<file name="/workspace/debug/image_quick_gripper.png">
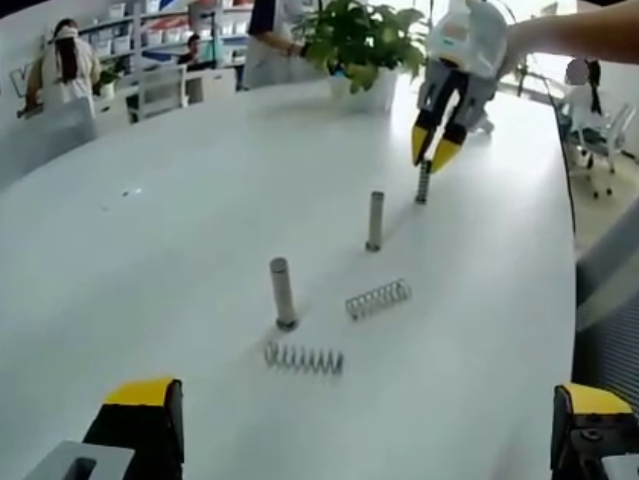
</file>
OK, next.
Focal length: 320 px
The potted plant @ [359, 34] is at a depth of six hundred seventy-three millimetres.
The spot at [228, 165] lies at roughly five hundred five millimetres from the camera.
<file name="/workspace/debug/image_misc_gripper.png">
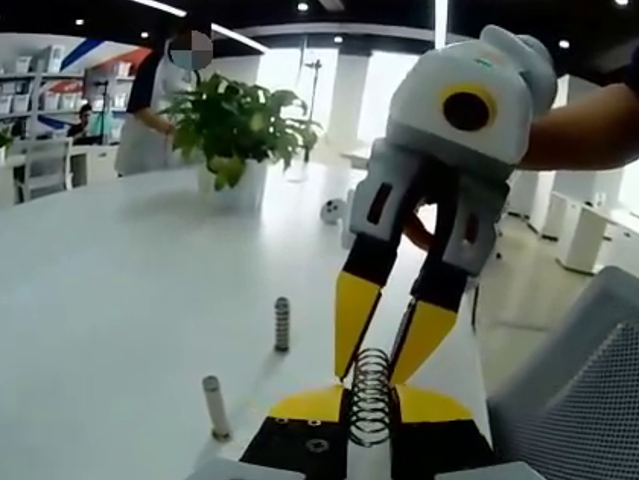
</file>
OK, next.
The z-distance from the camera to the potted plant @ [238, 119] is six hundred sixty-five millimetres.
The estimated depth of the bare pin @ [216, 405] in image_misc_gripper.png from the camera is one hundred eighty-seven millimetres.
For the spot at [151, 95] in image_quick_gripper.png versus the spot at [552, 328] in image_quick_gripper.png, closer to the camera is the spot at [552, 328] in image_quick_gripper.png.
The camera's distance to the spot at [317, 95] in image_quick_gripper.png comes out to one thousand sixty-two millimetres.
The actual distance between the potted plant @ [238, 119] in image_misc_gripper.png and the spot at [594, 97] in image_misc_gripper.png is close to six hundred fifty-four millimetres.
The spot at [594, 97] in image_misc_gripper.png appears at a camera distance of two hundred twenty-one millimetres.
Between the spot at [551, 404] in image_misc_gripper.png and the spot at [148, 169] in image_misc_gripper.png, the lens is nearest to the spot at [551, 404] in image_misc_gripper.png.
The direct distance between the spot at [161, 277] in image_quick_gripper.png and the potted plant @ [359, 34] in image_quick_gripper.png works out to seven hundred six millimetres.
